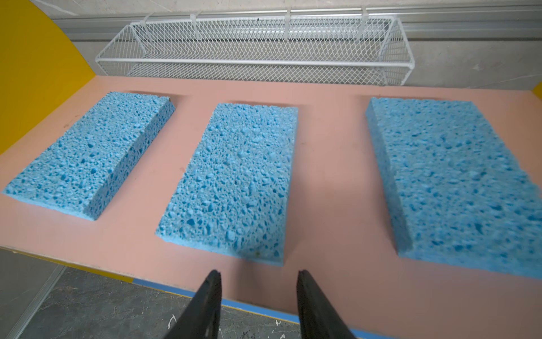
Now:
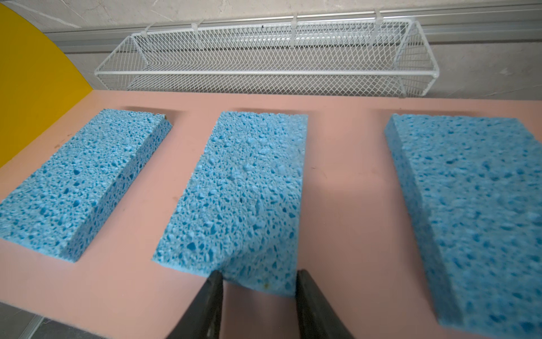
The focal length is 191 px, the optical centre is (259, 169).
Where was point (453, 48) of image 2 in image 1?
[432, 44]
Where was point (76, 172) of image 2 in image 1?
[90, 145]
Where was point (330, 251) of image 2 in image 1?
[316, 207]
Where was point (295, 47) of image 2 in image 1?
[289, 40]
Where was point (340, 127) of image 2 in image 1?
[328, 110]
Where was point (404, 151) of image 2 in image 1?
[379, 127]
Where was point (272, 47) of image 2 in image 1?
[267, 40]
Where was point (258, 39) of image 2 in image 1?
[254, 31]
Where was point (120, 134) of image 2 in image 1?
[128, 113]
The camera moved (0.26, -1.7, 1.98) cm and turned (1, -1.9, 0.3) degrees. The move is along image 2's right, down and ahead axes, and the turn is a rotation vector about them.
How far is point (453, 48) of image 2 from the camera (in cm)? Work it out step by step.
Match in image 1: (432, 44)
Lens distortion: small, but non-square pixels can throw off triangulation
Estimated depth ≈ 26.9 cm
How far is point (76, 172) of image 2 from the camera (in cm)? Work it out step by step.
Match in image 1: (90, 145)
Lens distortion: small
Without the rotation = (90, 145) rotated by (-1, 1.9, -0.3) degrees = (101, 150)
Parallax in x = 101 - 76 = 25 px
Pixels from centre = 101 - 259 = -158 px
Depth = (focal length · move right - pixels from centre · move ahead) / parallax = (191 · 0.26 - (-158) · 1.98) / 25 = (49.66 - (-312.84)) / 25 = 362.5 / 25 = 14.5 cm
